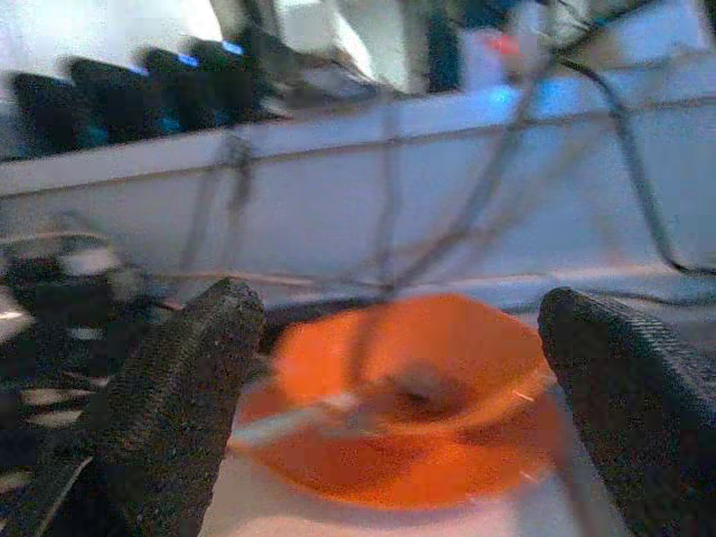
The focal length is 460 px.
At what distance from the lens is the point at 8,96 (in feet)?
1.862

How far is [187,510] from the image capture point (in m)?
0.068

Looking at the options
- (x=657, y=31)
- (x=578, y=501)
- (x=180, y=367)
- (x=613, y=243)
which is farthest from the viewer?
(x=613, y=243)

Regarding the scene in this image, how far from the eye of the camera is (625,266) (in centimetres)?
46.9

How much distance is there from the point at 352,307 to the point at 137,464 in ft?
1.431

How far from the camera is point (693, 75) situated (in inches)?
15.26

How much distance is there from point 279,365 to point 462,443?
0.141 meters

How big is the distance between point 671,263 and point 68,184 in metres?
0.680

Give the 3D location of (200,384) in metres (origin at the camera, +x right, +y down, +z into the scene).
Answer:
(-0.026, 0.019, 0.072)

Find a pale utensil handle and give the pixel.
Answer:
[300,415]

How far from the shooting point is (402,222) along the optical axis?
0.474 m

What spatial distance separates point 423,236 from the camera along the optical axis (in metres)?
0.475

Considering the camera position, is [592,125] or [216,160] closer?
[592,125]

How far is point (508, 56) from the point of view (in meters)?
0.451

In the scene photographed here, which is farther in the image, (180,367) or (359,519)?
(359,519)

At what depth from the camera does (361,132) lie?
450 millimetres

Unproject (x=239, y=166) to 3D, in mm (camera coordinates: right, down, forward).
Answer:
(-133, -111, 492)

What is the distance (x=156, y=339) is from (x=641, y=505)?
0.079 metres
